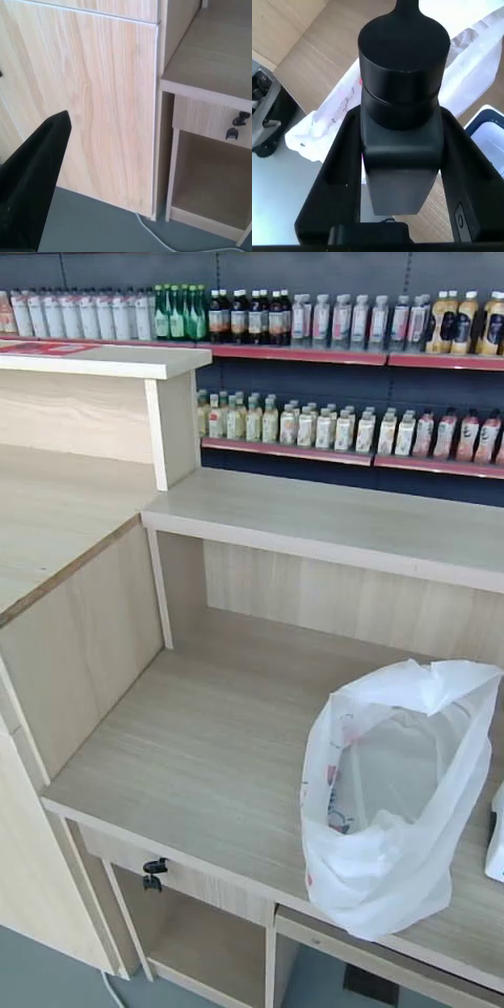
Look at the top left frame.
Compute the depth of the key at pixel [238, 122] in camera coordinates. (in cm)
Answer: approx. 51.7 centimeters
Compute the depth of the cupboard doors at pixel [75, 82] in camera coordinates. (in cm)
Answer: approx. 63.1 centimeters
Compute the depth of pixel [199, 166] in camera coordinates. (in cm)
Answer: approx. 102.7 centimeters
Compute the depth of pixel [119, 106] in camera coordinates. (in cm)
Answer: approx. 63.2 centimeters
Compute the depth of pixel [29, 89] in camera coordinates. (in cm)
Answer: approx. 71.4 centimeters
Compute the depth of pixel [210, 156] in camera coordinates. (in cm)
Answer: approx. 105.0 centimeters
